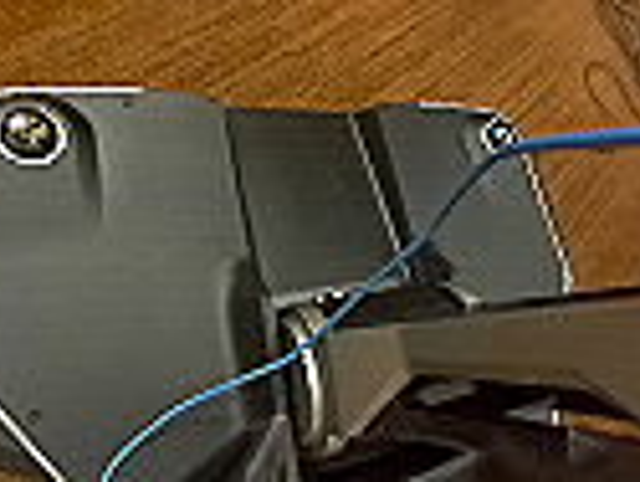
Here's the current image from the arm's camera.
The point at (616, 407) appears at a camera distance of 167 mm.
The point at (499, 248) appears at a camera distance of 586 mm.
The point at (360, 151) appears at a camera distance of 592 mm.
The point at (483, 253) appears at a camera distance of 573 mm.
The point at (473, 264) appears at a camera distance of 563 mm.
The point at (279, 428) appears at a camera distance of 114 mm.
